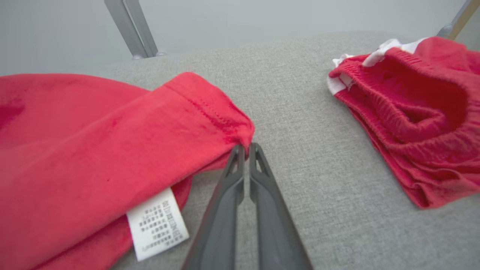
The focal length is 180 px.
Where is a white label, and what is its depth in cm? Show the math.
Location: (157, 223)
Opposite edges: (145, 201), (164, 250)
Apparent span = √((164 − 145)² + (250 − 201)²) = 53 px
Actual span ≈ 2.6 cm
Distance from the camera = focal length × actual span ÷ apparent span = 180 × 2.6 ÷ 53 = 8.8 cm
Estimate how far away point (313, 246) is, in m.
0.103
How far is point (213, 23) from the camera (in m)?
0.490
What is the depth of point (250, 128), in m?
0.113
